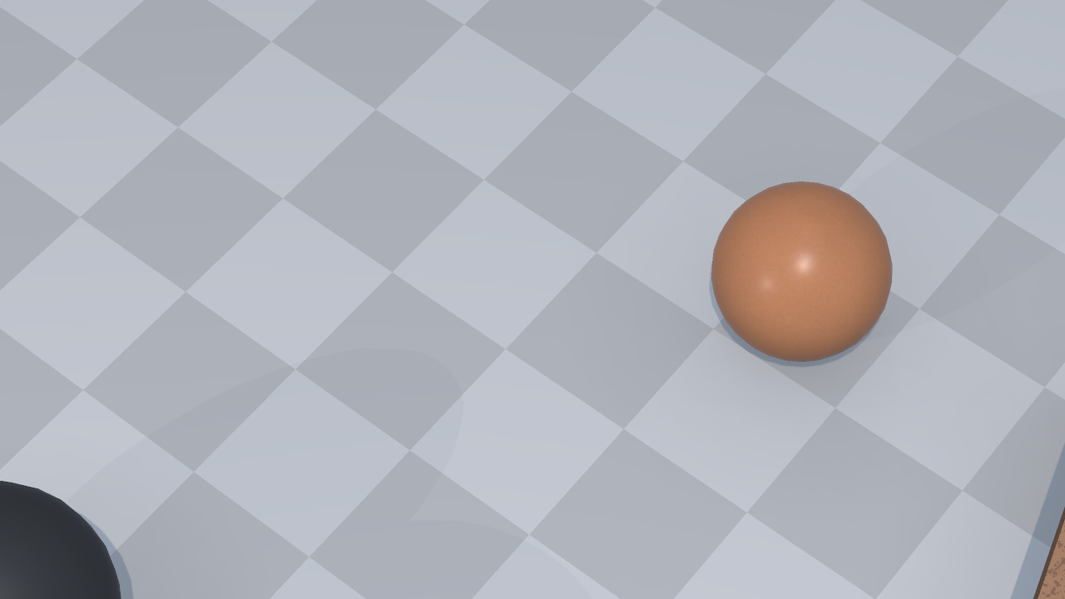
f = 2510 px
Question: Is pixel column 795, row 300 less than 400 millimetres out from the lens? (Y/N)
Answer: N.

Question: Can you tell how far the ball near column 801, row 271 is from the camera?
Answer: 576 millimetres.

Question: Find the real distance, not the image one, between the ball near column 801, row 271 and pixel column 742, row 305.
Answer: 17 millimetres.

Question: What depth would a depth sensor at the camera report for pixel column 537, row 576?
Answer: 577 millimetres.

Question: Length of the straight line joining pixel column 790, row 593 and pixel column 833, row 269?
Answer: 75 millimetres.

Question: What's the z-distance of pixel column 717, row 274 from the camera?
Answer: 591 millimetres.

